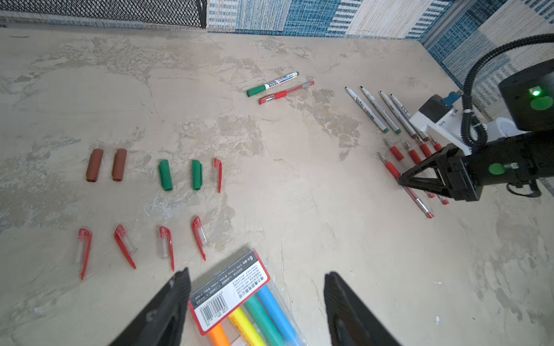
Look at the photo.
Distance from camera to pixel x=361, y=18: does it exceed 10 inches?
Yep.
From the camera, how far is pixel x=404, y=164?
The depth is 45.8 centimeters.
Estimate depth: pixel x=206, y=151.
Roughly 32.4 centimeters.
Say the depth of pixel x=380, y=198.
Estimated at 40.0 centimeters.
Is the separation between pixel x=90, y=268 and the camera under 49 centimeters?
Yep.
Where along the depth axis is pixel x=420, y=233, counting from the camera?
Looks like 39.7 centimeters.
